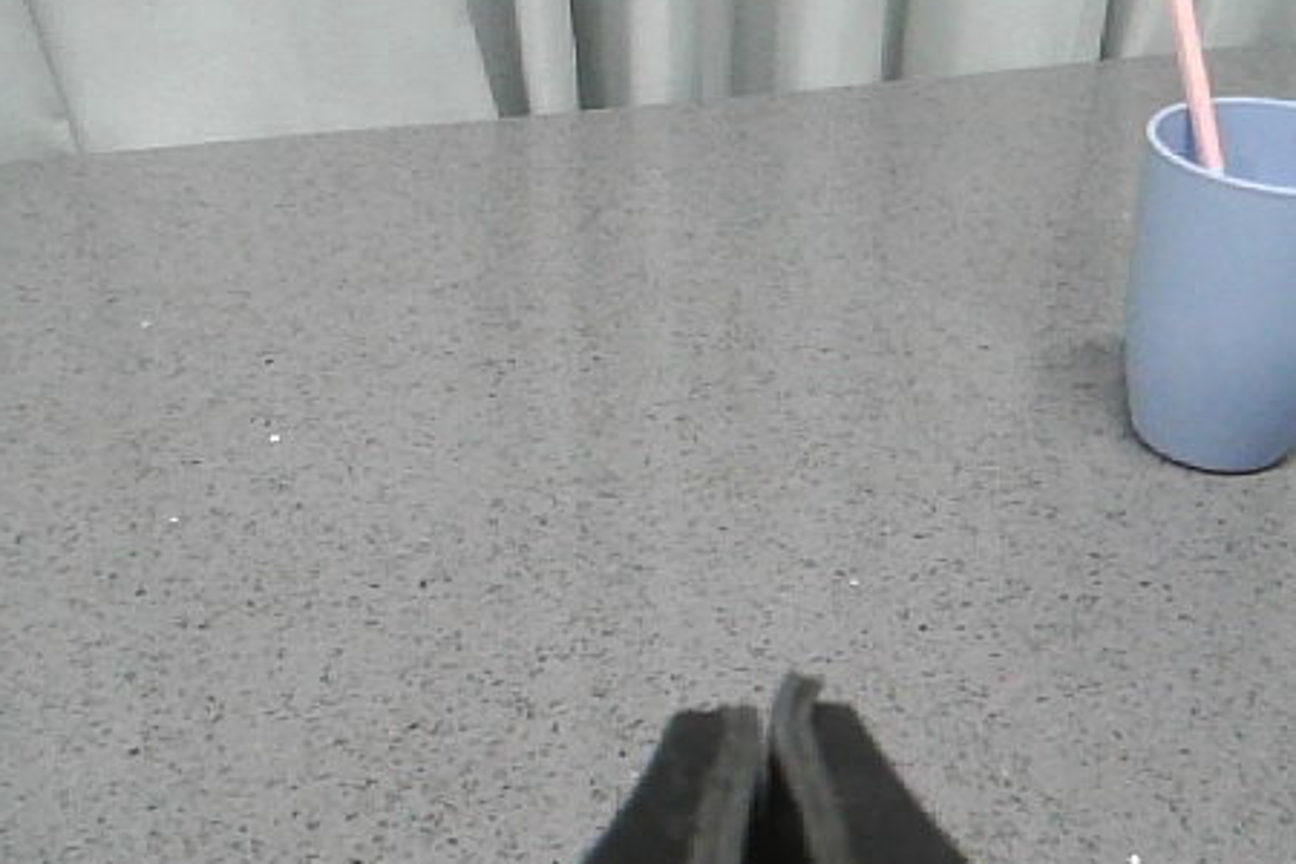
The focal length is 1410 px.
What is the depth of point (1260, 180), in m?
0.471
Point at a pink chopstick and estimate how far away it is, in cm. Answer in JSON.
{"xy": [1196, 53], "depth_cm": 45.0}
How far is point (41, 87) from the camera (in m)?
0.652
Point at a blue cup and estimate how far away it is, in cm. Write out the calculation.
Position in the image: (1254, 275)
Endpoints: (1244, 471), (1288, 102)
Span in pixels = √((1288 − 1244)² + (471 − 102)²) = 372 px
Actual span ≈ 12.0 cm
Depth = focal length × actual span / span in pixels = 1410 × 12.0 / 372 = 45.5 cm
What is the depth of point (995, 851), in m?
0.336
